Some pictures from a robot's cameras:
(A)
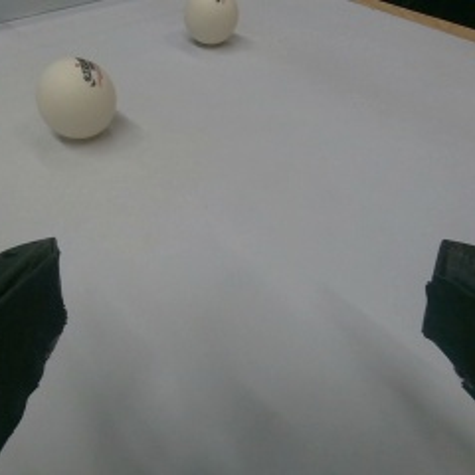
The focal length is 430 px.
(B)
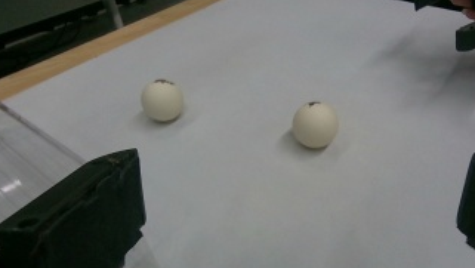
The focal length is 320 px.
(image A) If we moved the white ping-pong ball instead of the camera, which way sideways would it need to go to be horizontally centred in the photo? Right
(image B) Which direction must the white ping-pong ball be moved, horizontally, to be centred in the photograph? Left
